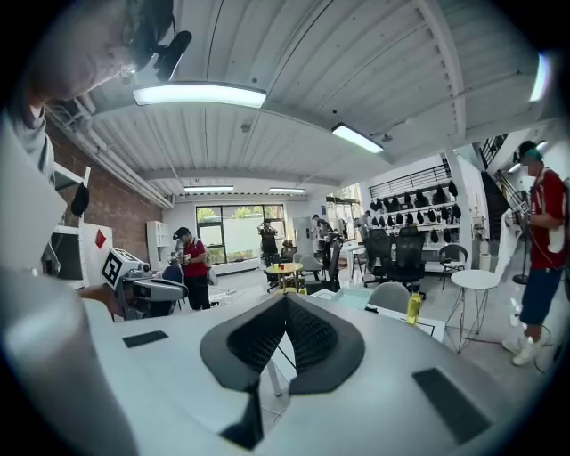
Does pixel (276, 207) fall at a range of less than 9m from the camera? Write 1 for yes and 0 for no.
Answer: 1
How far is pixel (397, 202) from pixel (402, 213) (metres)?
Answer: around 0.26m
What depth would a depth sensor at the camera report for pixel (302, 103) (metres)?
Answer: around 1.39m
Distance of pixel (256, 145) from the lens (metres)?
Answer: around 2.22m
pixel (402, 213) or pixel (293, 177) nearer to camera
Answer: pixel (402, 213)
